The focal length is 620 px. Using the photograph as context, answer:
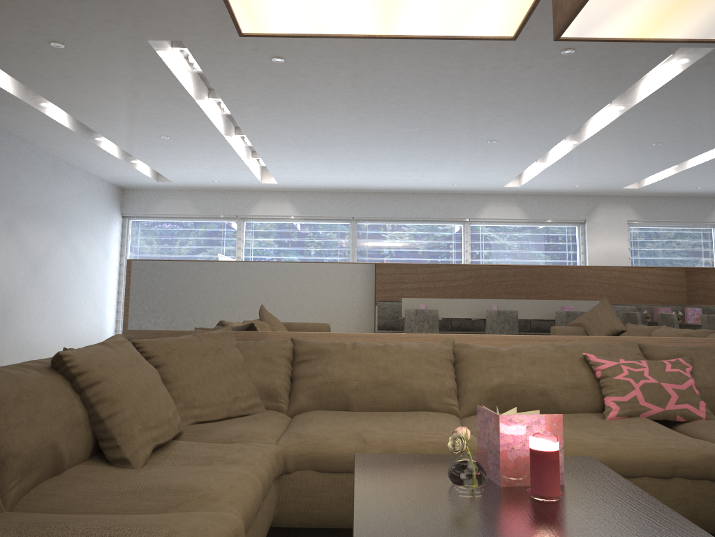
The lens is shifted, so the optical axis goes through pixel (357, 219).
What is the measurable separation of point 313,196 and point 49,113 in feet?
14.3

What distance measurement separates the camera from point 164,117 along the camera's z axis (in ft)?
18.8

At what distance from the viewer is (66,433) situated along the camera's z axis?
60.2 inches

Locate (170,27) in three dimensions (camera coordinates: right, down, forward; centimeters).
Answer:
(-116, -119, 384)

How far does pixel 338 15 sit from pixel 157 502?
5.76 feet

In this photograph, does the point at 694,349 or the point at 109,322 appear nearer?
the point at 694,349

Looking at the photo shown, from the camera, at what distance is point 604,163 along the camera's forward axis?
290 inches

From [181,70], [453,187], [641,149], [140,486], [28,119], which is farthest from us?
[453,187]

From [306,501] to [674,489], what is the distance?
114cm

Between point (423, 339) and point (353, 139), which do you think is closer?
point (423, 339)

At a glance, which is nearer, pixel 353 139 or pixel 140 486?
pixel 140 486

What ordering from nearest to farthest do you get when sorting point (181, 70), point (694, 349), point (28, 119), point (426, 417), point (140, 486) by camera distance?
point (140, 486) → point (426, 417) → point (694, 349) → point (181, 70) → point (28, 119)

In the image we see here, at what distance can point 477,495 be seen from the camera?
134 centimetres

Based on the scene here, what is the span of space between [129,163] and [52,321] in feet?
6.89

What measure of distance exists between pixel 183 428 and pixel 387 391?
800 mm

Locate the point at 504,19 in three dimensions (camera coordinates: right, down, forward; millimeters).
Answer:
(565, -767, 2371)

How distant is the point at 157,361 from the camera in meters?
2.17

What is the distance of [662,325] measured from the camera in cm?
283

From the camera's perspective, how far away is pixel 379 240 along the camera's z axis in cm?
954

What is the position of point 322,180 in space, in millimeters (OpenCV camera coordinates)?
(-480, -552, 8578)

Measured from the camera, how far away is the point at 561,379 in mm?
2441

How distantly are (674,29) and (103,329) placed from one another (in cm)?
837

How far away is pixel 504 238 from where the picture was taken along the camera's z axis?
9.54 metres
